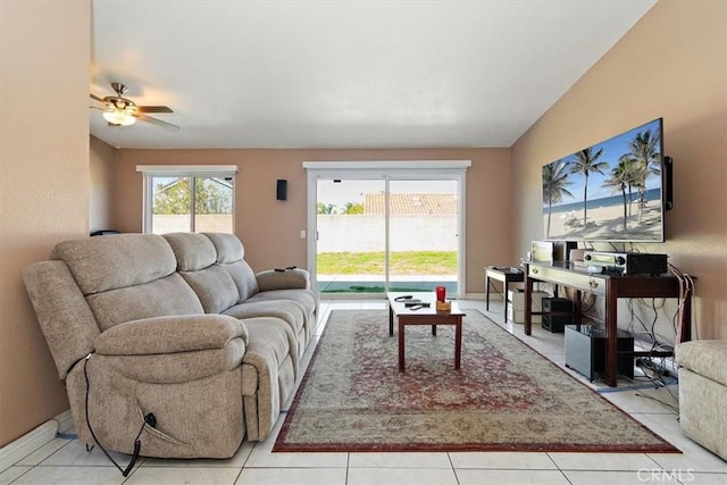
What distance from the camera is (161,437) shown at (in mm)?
1422

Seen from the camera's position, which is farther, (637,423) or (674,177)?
(674,177)

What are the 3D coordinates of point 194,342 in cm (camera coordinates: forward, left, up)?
(139, 67, -40)

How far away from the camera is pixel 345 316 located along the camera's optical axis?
13.5ft

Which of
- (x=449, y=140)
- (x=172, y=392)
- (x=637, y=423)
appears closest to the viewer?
(x=172, y=392)

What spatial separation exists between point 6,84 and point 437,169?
186 inches

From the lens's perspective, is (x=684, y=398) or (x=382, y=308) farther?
(x=382, y=308)

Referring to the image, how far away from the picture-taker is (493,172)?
17.6 feet

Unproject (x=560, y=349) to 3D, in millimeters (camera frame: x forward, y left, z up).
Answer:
(2918, -1651, -894)

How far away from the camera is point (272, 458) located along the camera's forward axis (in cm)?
150

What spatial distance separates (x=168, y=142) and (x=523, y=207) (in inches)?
206

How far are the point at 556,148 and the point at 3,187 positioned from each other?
455 cm

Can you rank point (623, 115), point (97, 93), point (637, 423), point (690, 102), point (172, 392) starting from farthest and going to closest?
1. point (97, 93)
2. point (623, 115)
3. point (690, 102)
4. point (637, 423)
5. point (172, 392)

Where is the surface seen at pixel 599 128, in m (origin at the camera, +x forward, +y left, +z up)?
(3.20, -2.17, 1.04)

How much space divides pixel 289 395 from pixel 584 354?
75.3 inches

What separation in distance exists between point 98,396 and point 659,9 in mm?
4031

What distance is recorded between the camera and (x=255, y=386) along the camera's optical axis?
1490 mm

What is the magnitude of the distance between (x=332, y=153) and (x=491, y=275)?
2.95 m

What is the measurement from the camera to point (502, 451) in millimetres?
1524

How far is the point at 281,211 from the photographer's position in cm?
543

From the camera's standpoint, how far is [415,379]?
2.28 meters

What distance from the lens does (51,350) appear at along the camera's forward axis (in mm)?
1439

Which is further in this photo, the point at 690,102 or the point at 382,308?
the point at 382,308
